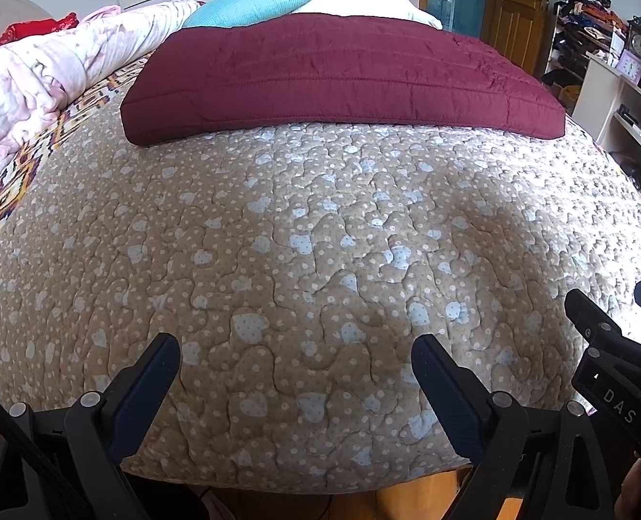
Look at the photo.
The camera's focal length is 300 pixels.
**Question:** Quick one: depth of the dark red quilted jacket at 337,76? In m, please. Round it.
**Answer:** The dark red quilted jacket at 337,76 sits about 0.23 m away.

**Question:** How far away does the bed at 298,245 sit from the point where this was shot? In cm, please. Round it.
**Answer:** About 18 cm from the camera.

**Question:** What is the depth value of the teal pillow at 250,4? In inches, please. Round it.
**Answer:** It's roughly 24 in from the lens.

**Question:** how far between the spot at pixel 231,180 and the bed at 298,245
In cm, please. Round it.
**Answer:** About 9 cm.

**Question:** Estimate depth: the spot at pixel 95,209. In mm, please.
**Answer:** Approximately 210 mm.

